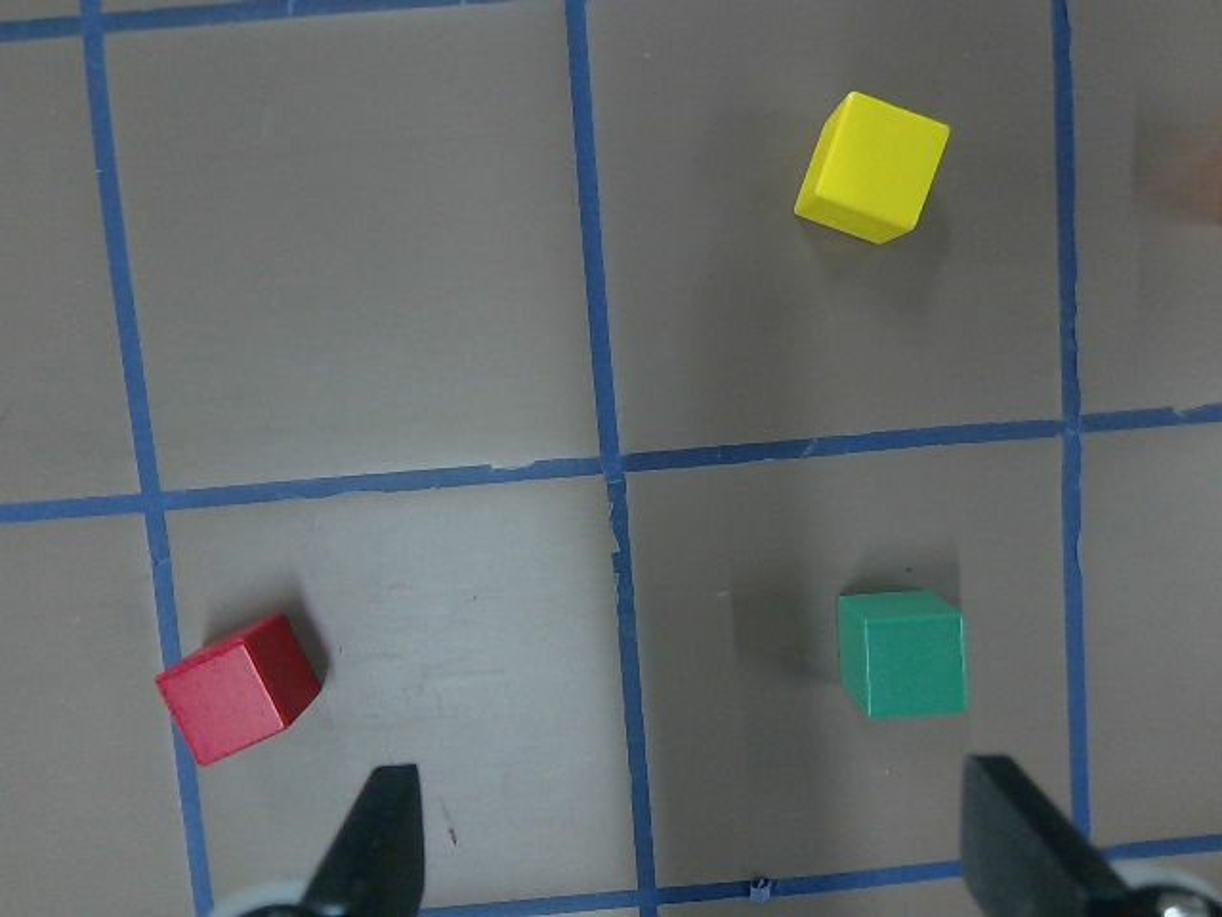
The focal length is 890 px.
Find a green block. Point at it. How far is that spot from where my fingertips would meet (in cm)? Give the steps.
Where the fingertips would meet: pixel (684, 779), depth ≈ 16.0 cm
Green block: pixel (902, 639), depth ≈ 42.2 cm
Forward = object depth − fingertip depth = 42.2 − 16.0 = 26.2 cm
Right of the fingertips ≈ 12.4 cm
Down from the fingertips ≈ 2.7 cm
Straight-line distance = √(forward² + right² + down²) = √(26.2² + 12.4² + 2.7²) = 29.1 cm
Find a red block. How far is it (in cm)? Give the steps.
Pixel: (235, 692)
Opposite edges: (217, 642), (265, 738)
Size in pixels = √((265 − 217)² + (738 − 642)²) = 107 px
True size ≈ 5.1 cm
Distance = focal length × true size ÷ size in pixels = 890 × 5.1 ÷ 107 = 42.4 cm
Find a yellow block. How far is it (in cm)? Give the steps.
Pixel: (875, 161)
Opposite edges: (849, 232), (894, 106)
Size in pixels = √((894 − 849)² + (232 − 106)²) = 134 px
True size ≈ 5.9 cm
Distance = focal length × true size ÷ size in pixels = 890 × 5.9 ÷ 134 = 39.2 cm
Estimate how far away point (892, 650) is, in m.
0.422
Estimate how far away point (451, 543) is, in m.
0.465
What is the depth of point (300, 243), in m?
0.448
